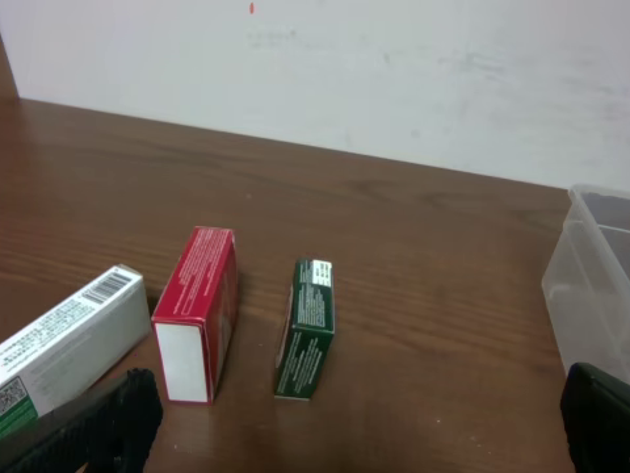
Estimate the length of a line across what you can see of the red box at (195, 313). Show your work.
True span ~ 10.9 cm
Endpoints: (172, 400), (218, 229)
Span in the image = sqrt((218 - 172)**2 + (400 - 229)**2) = 177 px
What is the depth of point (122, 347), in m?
0.28
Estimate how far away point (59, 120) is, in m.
0.58
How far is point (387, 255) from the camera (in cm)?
41.5
